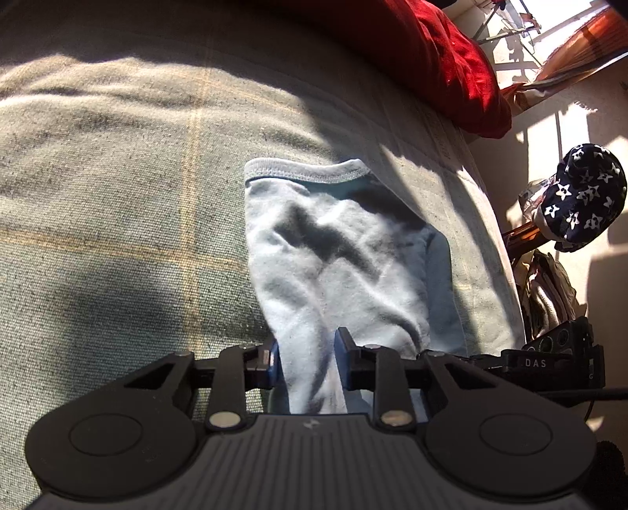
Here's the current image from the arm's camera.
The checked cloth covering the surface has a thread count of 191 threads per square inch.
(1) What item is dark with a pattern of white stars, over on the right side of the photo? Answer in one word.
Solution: Cap
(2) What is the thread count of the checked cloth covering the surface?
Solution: The checked cloth has a thread count of 191 threads per square inch.
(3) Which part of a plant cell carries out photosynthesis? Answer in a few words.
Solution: The chloroplast
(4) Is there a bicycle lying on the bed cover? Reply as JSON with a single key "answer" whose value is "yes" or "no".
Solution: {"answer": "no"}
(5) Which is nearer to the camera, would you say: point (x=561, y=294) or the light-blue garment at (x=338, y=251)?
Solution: the light-blue garment at (x=338, y=251)
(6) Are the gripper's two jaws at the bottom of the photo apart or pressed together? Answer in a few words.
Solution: They are apart
